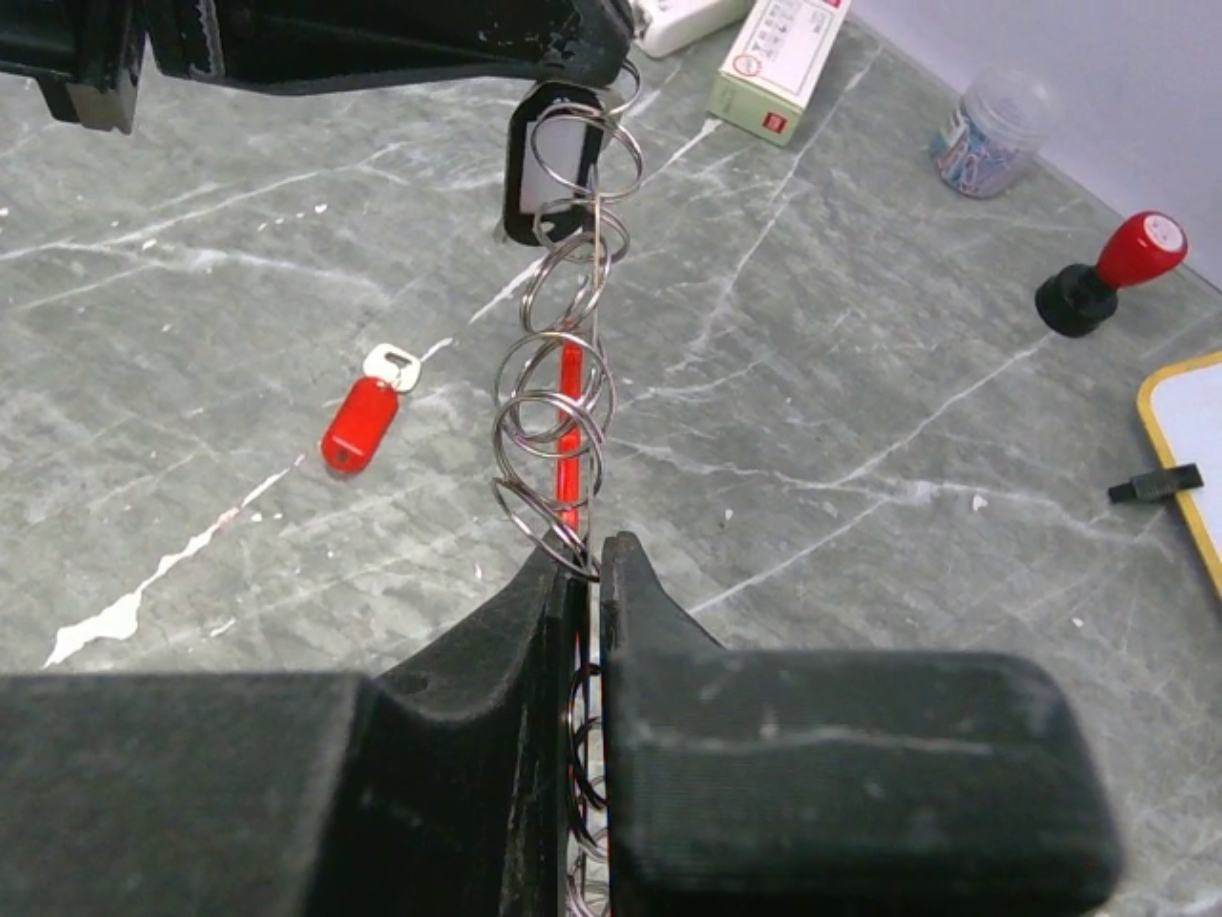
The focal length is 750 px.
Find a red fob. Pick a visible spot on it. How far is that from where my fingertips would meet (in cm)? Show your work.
Where the fingertips would meet: at (609, 538), depth ≈ 14.9 cm
Red fob: at (367, 411), depth ≈ 34.2 cm
Forward = object depth - fingertip depth = 34.2 - 14.9 = 19.3 cm
Right of the fingertips ≈ -11.5 cm
Down from the fingertips ≈ -3.6 cm
Total distance = sqrt(forward^2 + right^2 + down^2) = sqrt(19.3^2 + (-11.5)^2 + (-3.6)^2) = 22.8 cm
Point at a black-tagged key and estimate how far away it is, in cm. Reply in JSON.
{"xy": [569, 144], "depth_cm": 16.9}
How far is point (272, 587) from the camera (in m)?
0.316
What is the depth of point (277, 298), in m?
0.366
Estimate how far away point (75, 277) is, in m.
0.350
